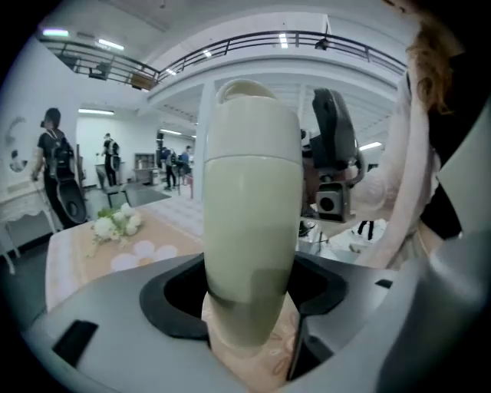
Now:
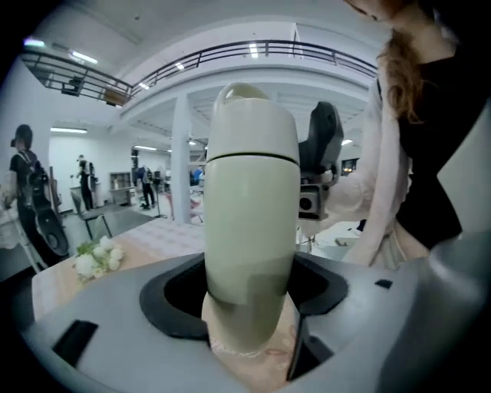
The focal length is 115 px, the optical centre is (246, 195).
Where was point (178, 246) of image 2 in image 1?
[194, 221]
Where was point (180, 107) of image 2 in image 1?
[207, 94]
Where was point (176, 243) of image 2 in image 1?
[193, 218]
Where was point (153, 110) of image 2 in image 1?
[180, 95]
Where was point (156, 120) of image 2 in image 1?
[182, 106]
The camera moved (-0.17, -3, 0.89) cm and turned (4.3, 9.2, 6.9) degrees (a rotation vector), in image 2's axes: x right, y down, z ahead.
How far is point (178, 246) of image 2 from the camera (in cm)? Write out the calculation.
Match in image 1: (194, 221)
Lens distortion: too large to triangulate
Depth by eye: about 37.6 cm
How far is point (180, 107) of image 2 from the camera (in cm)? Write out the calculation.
Match in image 1: (207, 94)
Lens distortion: too large to triangulate
Depth by eye: about 149.4 cm
